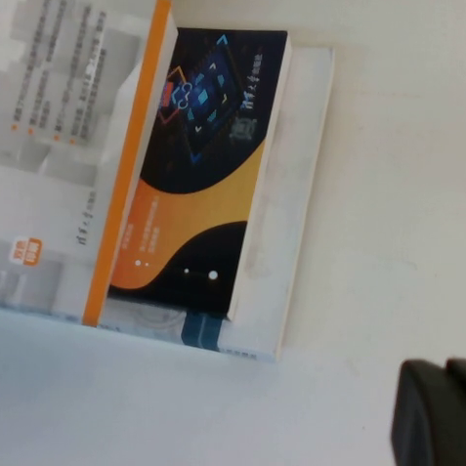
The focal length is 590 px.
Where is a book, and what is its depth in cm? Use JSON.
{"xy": [183, 250], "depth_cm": 31.9}
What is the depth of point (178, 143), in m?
0.340
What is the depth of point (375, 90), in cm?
37.6
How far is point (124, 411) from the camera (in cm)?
33.8
